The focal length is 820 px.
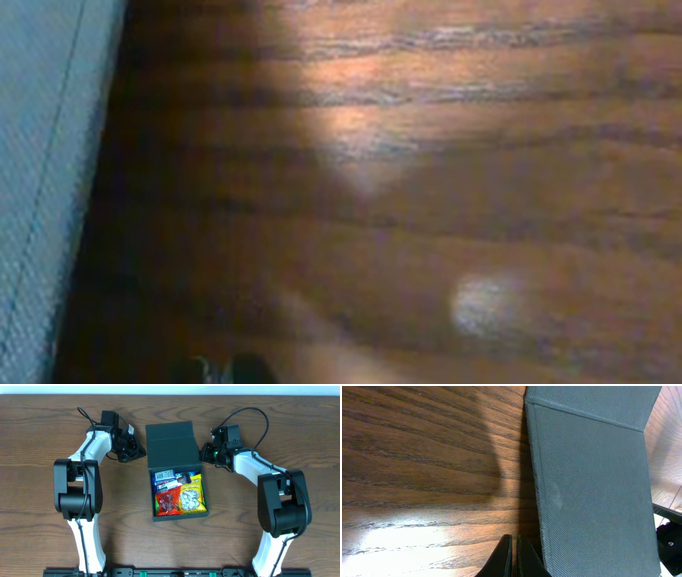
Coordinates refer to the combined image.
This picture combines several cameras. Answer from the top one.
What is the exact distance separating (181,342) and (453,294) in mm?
44

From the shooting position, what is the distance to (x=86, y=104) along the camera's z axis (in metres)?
0.090

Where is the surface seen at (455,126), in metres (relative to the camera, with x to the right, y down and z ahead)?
(0.014, -0.008, 0.106)

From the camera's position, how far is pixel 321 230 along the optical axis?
115mm

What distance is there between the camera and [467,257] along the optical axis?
0.107 metres

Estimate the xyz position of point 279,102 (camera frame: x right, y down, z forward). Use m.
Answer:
(-0.009, -0.013, 0.115)

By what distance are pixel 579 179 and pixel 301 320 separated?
0.042 metres

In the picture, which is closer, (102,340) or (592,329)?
(592,329)

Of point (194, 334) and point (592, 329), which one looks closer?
point (592, 329)

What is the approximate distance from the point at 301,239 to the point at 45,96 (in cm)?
4.2

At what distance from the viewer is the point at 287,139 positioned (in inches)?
4.55

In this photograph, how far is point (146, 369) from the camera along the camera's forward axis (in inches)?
5.11

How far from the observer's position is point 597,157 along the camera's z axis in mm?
100

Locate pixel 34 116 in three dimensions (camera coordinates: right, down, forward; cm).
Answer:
(-3.7, -0.9, 9.2)

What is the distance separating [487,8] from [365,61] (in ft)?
0.056

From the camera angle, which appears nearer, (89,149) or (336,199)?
(89,149)

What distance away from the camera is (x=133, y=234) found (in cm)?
12.8

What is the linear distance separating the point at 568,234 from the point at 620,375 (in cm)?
1.7

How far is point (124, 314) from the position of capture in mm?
130

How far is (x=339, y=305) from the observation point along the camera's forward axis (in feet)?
0.377
